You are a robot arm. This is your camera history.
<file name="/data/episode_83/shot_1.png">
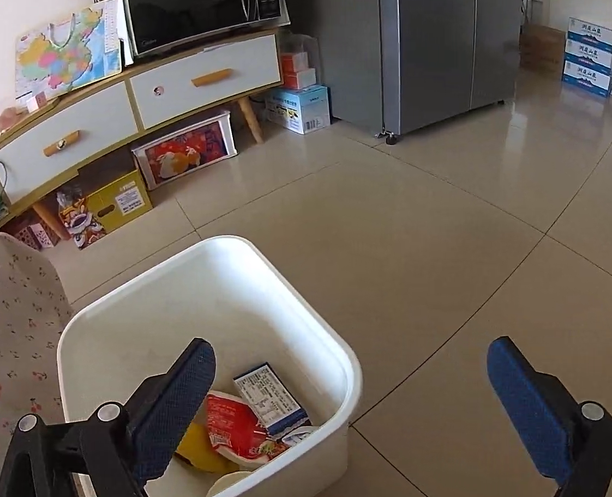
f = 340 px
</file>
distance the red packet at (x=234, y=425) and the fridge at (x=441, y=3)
114.6 centimeters
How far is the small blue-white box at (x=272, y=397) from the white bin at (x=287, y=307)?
19.2 centimeters
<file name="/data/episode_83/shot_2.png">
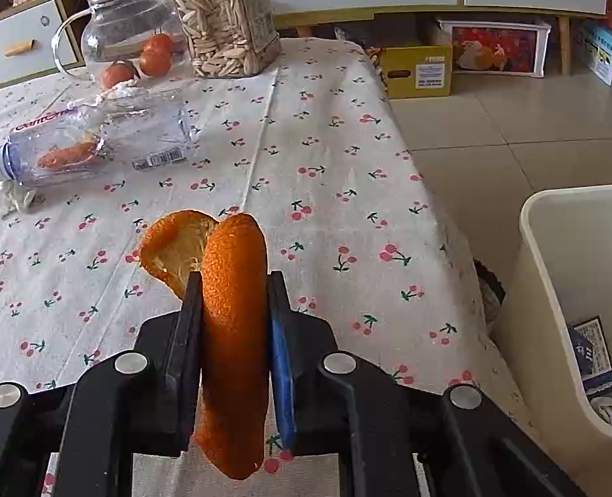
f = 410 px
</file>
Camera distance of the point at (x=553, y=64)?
97.8 centimeters
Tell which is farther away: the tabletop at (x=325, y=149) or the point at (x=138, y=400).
the tabletop at (x=325, y=149)
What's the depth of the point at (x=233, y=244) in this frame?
11.2 centimeters
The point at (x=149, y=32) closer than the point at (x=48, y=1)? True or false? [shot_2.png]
true
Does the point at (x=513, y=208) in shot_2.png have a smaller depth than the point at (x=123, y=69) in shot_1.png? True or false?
true
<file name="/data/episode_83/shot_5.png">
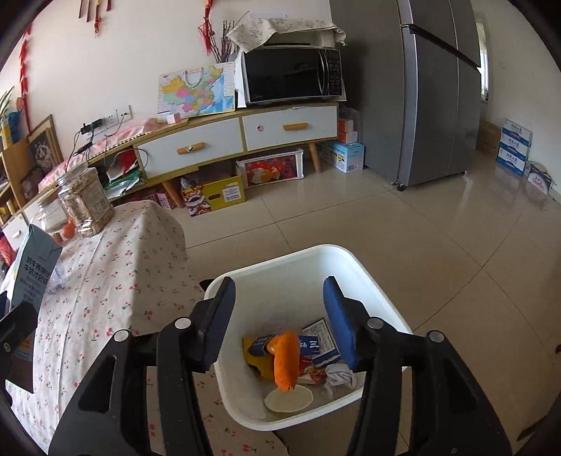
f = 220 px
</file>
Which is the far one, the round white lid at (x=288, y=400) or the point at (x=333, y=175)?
the point at (x=333, y=175)
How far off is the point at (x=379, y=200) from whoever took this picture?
90.1 centimeters
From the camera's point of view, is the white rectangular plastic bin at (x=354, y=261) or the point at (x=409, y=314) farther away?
the point at (x=409, y=314)
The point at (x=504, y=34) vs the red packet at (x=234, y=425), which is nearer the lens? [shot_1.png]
the red packet at (x=234, y=425)
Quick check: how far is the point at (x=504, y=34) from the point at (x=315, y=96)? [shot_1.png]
83.9 centimeters
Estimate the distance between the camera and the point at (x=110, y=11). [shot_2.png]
37.5 centimeters
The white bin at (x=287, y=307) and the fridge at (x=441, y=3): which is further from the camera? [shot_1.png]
the fridge
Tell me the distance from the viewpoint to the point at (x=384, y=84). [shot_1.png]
89.5 centimeters
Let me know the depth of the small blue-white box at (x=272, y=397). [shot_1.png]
39.1 centimeters
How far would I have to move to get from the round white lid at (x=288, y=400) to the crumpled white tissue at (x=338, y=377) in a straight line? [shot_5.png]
9.9 centimeters
